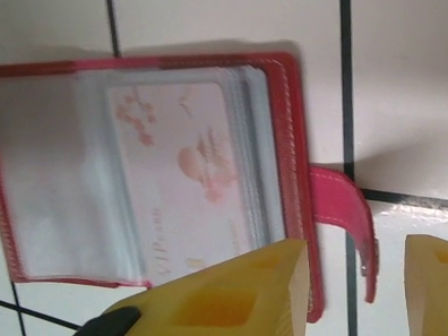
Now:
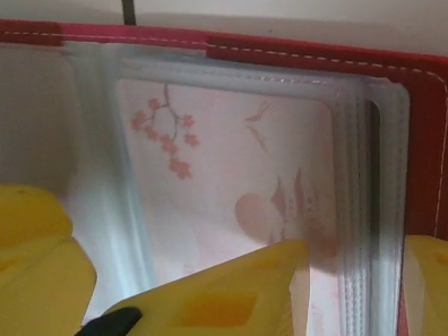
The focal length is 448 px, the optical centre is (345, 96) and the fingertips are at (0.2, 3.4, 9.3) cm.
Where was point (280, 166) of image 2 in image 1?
[199, 126]
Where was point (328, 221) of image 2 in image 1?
[229, 155]
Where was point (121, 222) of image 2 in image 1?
[111, 180]
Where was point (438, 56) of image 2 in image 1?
[278, 51]
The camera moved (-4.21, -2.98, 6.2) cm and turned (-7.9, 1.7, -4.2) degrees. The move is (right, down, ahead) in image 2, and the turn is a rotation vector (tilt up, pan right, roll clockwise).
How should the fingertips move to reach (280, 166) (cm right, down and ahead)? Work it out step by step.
Same point in image 1: (199, 126)
Lens distortion: small
Without the rotation = (199, 126) rotated by (7.9, -1.7, 4.2) degrees = (184, 53)
Shift in y = 53 - 166 = -113 px
Pixels from centre = 53 - 96 = -43 px
Depth = (focal length * move down - pixels from centre * move ahead) / shift = (448 * (-2.98) - (-43) * 6.2) / (-113) = (-1335.04 - (-266.6)) / (-113) = -1068.44 / (-113) = 9.5 cm
Right of the camera = (x - centre x) * depth / focal length = (280 - 345) * 9.5 / 448 = -1.4 cm
Down from the camera = (y - centre y) * depth / focal length = (166 - 96) * 9.5 / 448 = 1.5 cm
From the fingertips = (right, down, depth) - fingertips = (-1.4, 1.5, 9.5) - (0.2, 3.4, 9.3) = (-1.6, -1.9, 0.2) cm
Is that point where the fingertips would close? maybe
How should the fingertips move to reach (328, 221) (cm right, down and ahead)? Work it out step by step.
Same point in image 1: (229, 155)
Lens distortion: small
Without the rotation = (229, 155) rotated by (7.9, -1.7, 4.2) degrees = (214, 84)
Shift in y = 84 - 221 = -137 px
Pixels from centre = 84 - 96 = -12 px
Depth = (focal length * move down - pixels from centre * move ahead) / shift = (448 * (-2.98) - (-12) * 6.2) / (-137) = (-1335.04 - (-74.4)) / (-137) = -1260.64 / (-137) = 9.2 cm
Right of the camera = (x - centre x) * depth / focal length = (328 - 345) * 9.2 / 448 = -0.3 cm
Down from the camera = (y - centre y) * depth / focal length = (221 - 96) * 9.2 / 448 = 2.6 cm
From the fingertips = (right, down, depth) - fingertips = (-0.3, 2.6, 9.2) - (0.2, 3.4, 9.3) = (-0.5, -0.8, -0.1) cm
Is that point where the fingertips would close? yes
